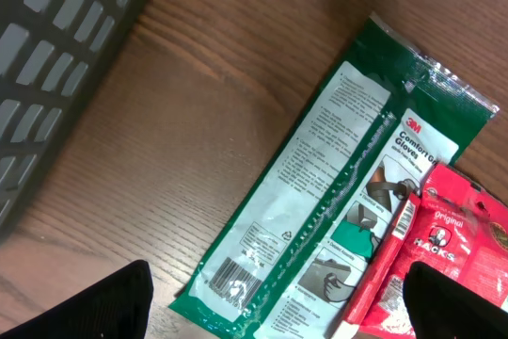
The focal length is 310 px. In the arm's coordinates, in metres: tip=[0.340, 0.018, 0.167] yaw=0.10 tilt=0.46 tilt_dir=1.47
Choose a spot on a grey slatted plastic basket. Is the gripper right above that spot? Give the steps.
Grey slatted plastic basket: pixel (46, 41)
Spot straight below the gripper: (255, 208)
Offset right in the image ≈ -0.115 m
Offset up in the image ≈ 0.100 m
Image right, in the arm's axes = (cos(yaw), sin(yaw)) = (cos(0.10), sin(0.10)) = (0.995, 0.100)
Image up, in the arm's axes = (-sin(yaw), cos(yaw)) = (-0.100, 0.995)
Move = offset right · image right + offset up · image up = -0.115 · (0.995, 0.100) + 0.100 · (-0.100, 0.995) = (-0.124, 0.088) m
New position = tip + move = (0.340, 0.018) + (-0.124, 0.088) = (0.216, 0.106) m
Length of the move = √((-0.124)² + 0.088²) = 0.152 m
Lined up (within 0.02 m)? 0.152 ≥ 0.02, so no
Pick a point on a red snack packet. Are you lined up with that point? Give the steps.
Red snack packet: pixel (467, 235)
Spot straight below the gripper: (255, 208)
Offset right in the image ≈ 0.171 m
Offset up in the image ≈ -0.020 m
Image right, in the arm's axes = (cos(yaw), sin(yaw)) = (cos(0.10), sin(0.10)) = (0.995, 0.100)
Image up, in the arm's axes = (-sin(yaw), cos(yaw)) = (-0.100, 0.995)
Move = offset right · image right + offset up · image up = 0.171 · (0.995, 0.100) + (-0.020) · (-0.100, 0.995) = (0.172, -0.003) m
New position = tip + move = (0.340, 0.018) + (0.172, -0.003) = (0.512, 0.015) m
Length of the move = √(0.172² + (-0.003)²) = 0.172 m
Lined up (within 0.02 m)? 0.172 ≥ 0.02, so no
